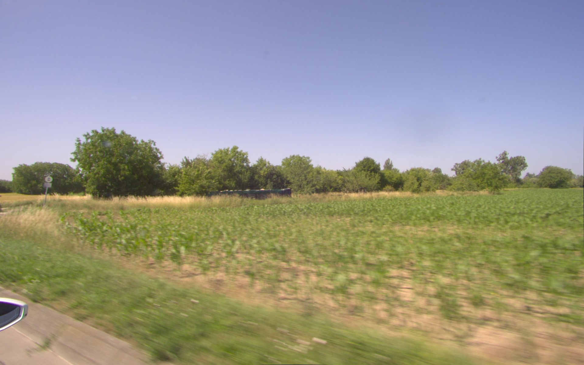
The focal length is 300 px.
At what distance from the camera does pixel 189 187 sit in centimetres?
3136

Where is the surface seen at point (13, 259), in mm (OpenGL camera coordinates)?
(-5118, -1258, -5488)

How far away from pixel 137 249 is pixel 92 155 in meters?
43.3

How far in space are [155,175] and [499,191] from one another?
7836 centimetres

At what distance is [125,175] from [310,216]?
115 ft

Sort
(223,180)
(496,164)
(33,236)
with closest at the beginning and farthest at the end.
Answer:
(33,236)
(223,180)
(496,164)

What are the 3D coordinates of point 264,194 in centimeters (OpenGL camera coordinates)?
(-341, -73, -3689)

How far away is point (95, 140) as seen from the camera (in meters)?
41.2

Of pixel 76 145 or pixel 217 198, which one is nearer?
pixel 217 198

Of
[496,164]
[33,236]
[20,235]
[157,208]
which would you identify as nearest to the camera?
[33,236]

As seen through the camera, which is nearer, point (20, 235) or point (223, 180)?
point (20, 235)

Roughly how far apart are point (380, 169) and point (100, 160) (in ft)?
198

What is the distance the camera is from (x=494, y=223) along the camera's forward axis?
49.5ft

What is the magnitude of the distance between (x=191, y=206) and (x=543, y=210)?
28.8 metres

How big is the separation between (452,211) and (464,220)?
19.4 feet

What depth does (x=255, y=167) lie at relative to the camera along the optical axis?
192 feet

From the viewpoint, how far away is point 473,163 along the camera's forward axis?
258 ft

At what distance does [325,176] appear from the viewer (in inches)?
1631

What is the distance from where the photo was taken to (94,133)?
43.4m

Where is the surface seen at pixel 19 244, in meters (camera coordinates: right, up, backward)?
(-6.82, -1.35, -7.46)

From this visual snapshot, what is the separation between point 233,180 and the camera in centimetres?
5336

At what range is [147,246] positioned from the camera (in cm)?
859

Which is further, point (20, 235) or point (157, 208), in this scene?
point (157, 208)
